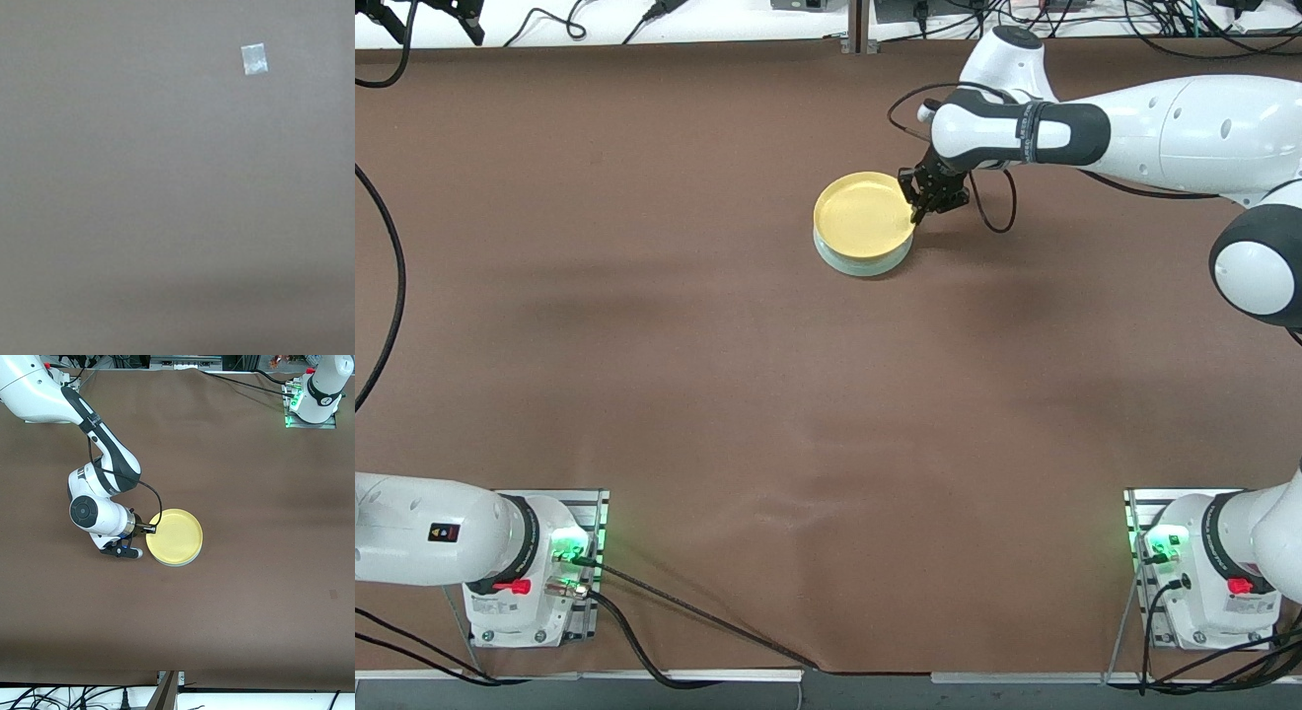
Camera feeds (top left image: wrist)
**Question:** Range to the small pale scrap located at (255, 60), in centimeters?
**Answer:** 58 centimeters

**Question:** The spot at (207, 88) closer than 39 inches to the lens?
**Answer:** yes

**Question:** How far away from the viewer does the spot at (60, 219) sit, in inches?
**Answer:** 25 inches

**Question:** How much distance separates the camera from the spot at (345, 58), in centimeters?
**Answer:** 57 centimeters

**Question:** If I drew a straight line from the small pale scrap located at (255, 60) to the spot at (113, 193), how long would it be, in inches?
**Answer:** 8 inches

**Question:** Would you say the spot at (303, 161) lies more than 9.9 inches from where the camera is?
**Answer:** yes

